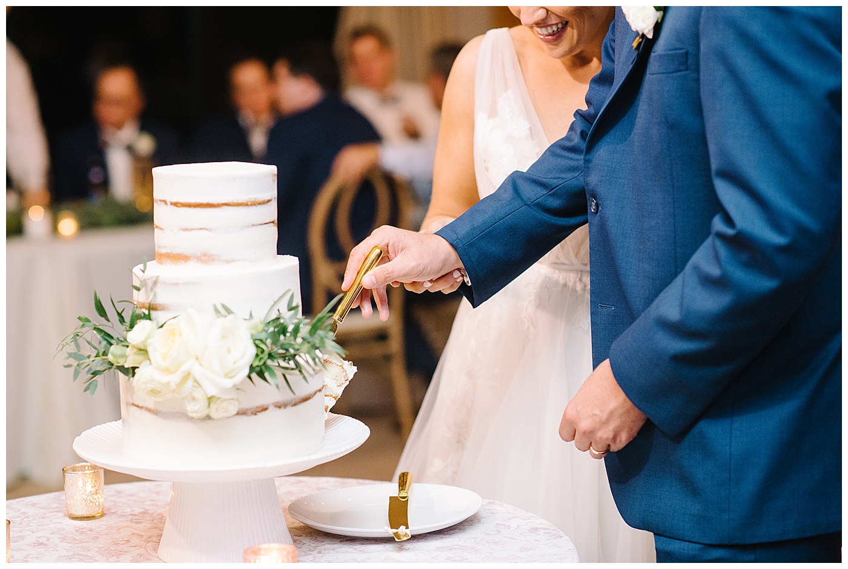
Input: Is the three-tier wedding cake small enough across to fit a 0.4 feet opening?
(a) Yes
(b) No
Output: b
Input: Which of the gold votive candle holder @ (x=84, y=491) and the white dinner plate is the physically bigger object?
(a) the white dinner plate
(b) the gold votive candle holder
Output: a
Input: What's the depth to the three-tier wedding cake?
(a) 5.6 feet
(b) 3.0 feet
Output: a
